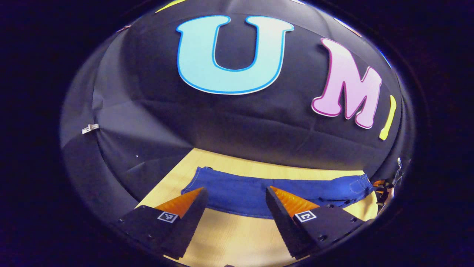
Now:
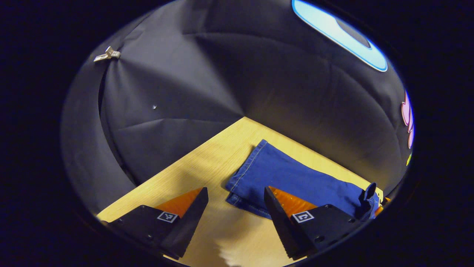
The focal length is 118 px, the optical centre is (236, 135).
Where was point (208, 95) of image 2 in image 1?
[165, 140]
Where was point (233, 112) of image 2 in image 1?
[185, 147]
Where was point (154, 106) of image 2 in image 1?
[137, 155]
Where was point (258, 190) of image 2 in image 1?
hidden
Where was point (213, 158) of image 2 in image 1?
[174, 180]
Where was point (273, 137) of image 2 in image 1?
[213, 157]
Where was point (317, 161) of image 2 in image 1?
[248, 168]
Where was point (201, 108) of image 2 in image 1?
[164, 149]
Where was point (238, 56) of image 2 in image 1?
[170, 114]
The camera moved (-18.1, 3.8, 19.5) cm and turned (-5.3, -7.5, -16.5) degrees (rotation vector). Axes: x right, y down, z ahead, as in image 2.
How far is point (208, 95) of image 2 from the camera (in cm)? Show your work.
In image 1: (165, 140)
Lens distortion: too large to triangulate
Depth by eye ≈ 35.9 cm
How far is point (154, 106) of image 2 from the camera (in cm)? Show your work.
In image 1: (137, 155)
Lens distortion: too large to triangulate
Depth by eye ≈ 30.1 cm
